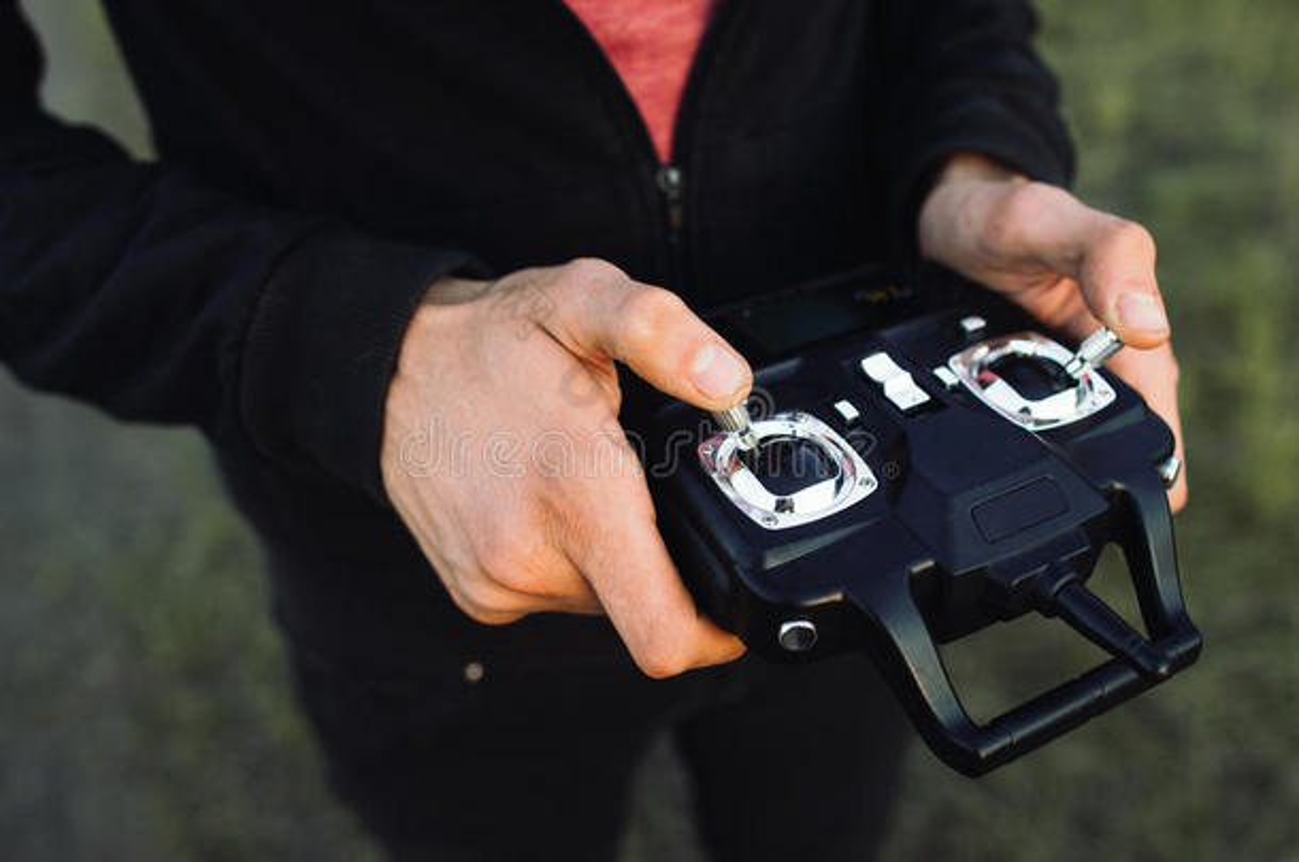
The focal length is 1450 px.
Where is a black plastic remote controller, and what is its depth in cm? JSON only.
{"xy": [923, 496], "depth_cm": 40.4}
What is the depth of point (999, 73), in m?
0.530
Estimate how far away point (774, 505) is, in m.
0.404
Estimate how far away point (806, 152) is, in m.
0.518
